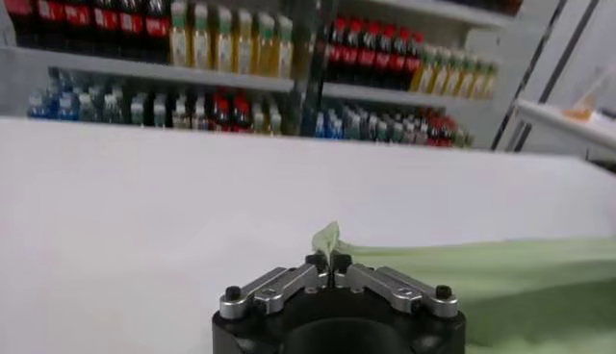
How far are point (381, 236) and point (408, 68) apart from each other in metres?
1.153

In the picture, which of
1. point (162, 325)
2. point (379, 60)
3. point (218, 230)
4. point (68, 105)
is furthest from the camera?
point (379, 60)

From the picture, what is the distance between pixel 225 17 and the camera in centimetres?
106.7

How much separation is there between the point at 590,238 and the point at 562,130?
94.1cm

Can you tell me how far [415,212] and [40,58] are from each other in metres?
1.169

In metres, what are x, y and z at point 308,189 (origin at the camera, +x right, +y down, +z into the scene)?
(0.000, 0.010, 0.413)

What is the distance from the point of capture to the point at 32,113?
1.027 metres

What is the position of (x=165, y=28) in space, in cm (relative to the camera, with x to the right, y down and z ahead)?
(-46.5, -49.9, 102.3)

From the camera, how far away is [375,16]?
1.471 metres

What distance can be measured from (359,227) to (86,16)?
1084 mm

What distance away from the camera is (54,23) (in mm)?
938

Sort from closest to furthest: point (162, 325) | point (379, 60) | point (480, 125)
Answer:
point (162, 325) → point (379, 60) → point (480, 125)

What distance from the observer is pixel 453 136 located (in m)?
1.525

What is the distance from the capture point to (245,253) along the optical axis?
297 mm

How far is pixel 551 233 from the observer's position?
1.430 feet

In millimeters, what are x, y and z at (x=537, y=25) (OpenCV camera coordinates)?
(959, -655, 1315)

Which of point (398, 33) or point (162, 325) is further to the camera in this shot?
point (398, 33)

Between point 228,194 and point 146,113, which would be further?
point 146,113

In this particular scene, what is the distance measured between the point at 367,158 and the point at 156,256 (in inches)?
14.11

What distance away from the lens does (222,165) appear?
421mm

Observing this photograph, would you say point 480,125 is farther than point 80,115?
Yes

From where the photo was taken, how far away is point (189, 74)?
1077mm

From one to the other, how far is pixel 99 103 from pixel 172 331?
1.126m
